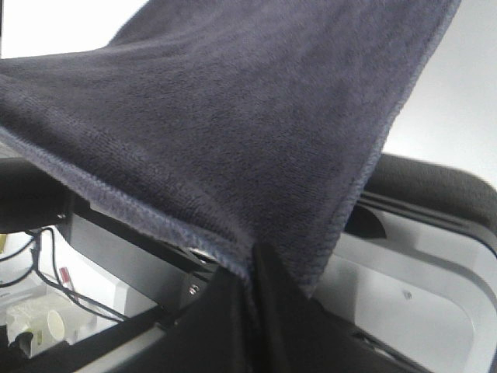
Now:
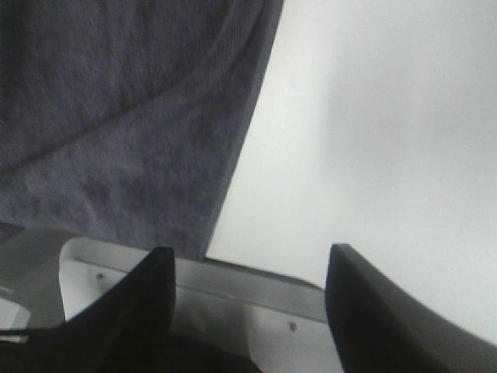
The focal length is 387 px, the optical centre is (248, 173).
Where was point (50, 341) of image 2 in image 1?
on the gripper
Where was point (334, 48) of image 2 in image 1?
out of view
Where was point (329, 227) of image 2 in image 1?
[480, 128]
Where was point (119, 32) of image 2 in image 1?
out of view
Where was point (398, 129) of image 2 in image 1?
out of view
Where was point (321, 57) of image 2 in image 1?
out of view
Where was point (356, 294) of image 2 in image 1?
on the gripper
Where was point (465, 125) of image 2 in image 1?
out of view
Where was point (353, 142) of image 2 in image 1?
out of view
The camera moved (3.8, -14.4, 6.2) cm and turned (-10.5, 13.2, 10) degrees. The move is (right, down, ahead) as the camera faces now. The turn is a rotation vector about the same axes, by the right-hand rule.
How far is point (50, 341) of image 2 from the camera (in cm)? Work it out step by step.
Same point in image 1: it moves with the camera, so can't triangulate
Estimated depth ~ 7.0 cm
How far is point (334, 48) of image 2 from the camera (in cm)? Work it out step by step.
Same point in image 1: out of view, so can't triangulate
Estimated depth ~ 20.2 cm
